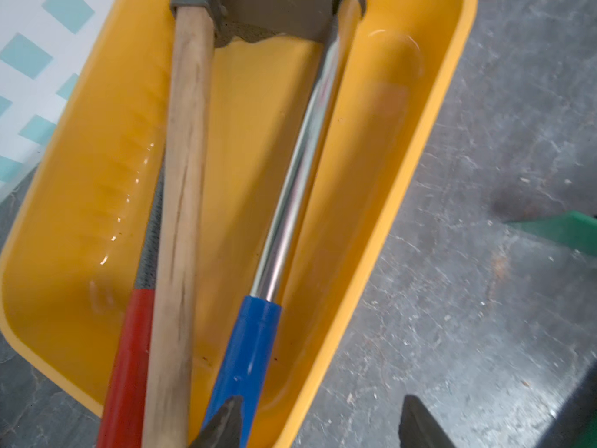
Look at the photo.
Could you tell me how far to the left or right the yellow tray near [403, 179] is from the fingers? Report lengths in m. Right: 0.049 m.
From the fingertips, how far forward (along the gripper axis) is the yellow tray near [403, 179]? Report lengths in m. 0.105 m.
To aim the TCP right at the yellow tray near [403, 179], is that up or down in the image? Up.
